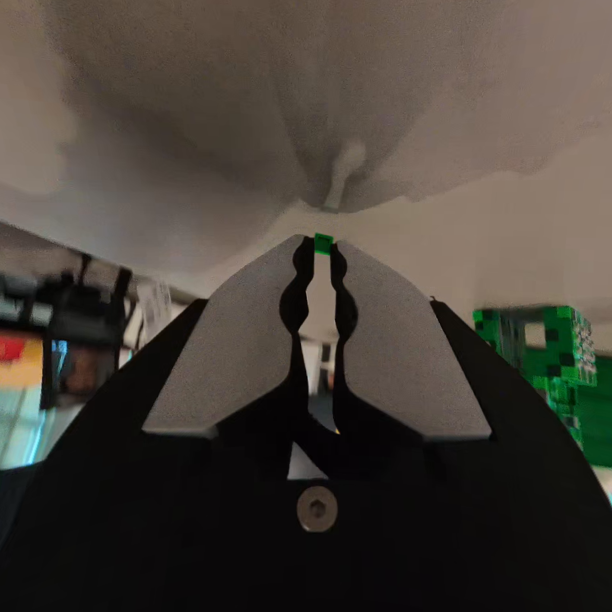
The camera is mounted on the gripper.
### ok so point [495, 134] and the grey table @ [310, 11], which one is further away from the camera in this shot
point [495, 134]

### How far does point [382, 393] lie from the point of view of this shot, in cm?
around 7.2 centimetres

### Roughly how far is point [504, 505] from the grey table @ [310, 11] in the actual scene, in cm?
around 9.2 centimetres

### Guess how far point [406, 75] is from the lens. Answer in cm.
around 7.2 centimetres

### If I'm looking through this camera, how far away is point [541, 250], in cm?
around 15.1 centimetres

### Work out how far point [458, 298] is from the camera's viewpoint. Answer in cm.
around 25.5 centimetres

